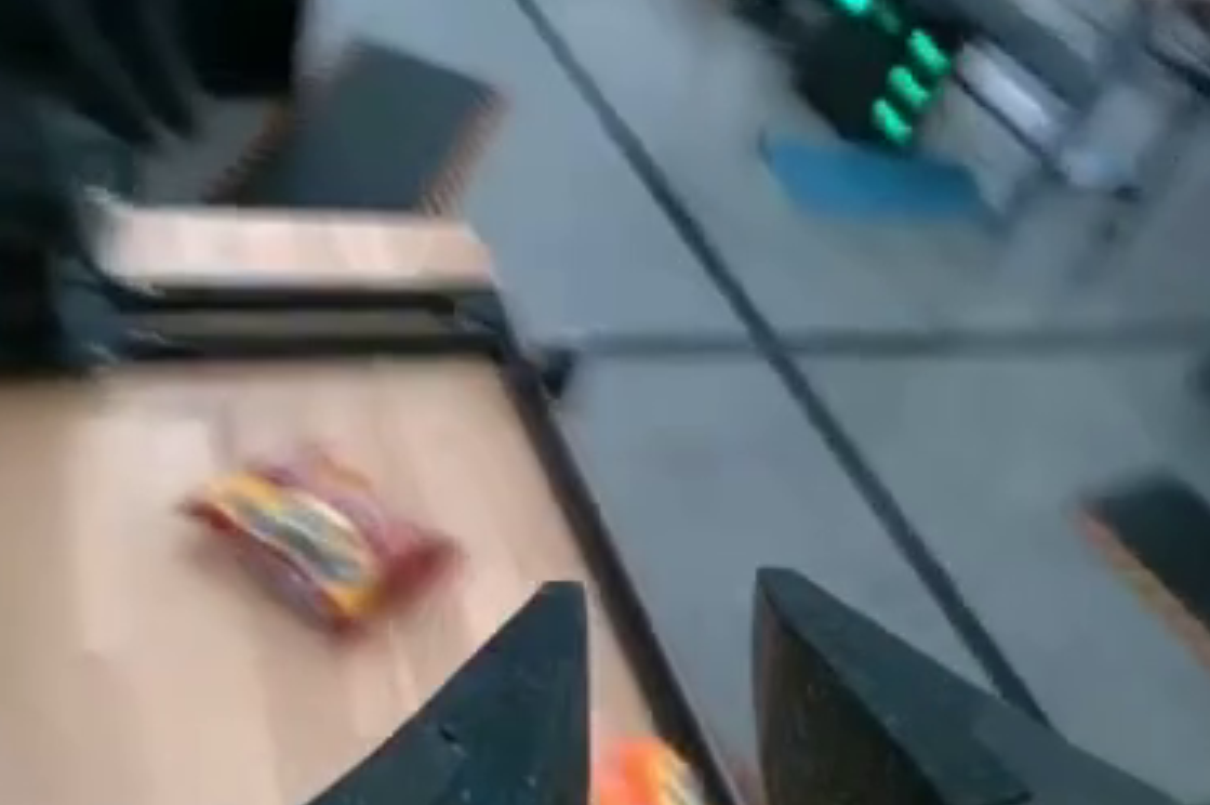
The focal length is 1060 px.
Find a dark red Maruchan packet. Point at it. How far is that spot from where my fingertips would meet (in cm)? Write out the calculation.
Where the fingertips would meet: pixel (642, 647), depth ≈ 10.9 cm
Dark red Maruchan packet: pixel (335, 550), depth ≈ 66.1 cm
Forward = object depth − fingertip depth = 66.1 − 10.9 = 55.2 cm
Right of the fingertips ≈ -13.8 cm
Down from the fingertips ≈ 3.4 cm
Distance = √(forward² + right² + down²) = √(55.2² + (-13.8)² + 3.4²) = 57.0 cm
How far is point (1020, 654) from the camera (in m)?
2.078
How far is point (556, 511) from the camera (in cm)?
80.0
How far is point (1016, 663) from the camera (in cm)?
205.2
